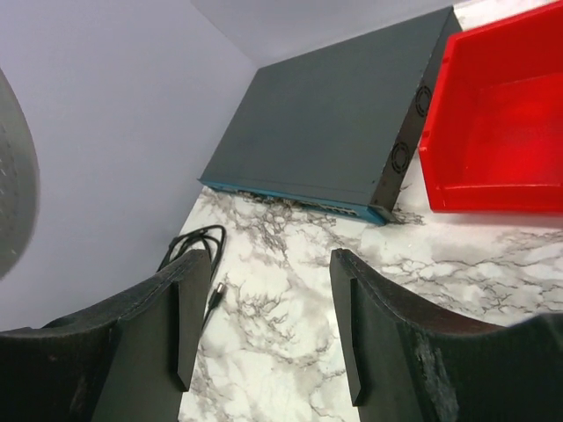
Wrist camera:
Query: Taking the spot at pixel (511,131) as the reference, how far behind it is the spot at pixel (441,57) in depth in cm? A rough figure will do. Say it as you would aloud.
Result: Eight centimetres.
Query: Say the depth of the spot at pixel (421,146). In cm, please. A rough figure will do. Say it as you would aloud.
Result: Thirty-two centimetres.
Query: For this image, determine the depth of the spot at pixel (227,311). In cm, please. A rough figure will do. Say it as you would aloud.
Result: Fifty-four centimetres.
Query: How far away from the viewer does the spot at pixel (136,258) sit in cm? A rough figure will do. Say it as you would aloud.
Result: Seventy-eight centimetres.
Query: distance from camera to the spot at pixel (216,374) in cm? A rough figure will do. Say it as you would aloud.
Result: Forty-nine centimetres.
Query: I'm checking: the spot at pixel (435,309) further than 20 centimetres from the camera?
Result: No.
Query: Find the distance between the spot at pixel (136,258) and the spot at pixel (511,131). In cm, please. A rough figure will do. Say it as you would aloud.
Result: Seventy-three centimetres.
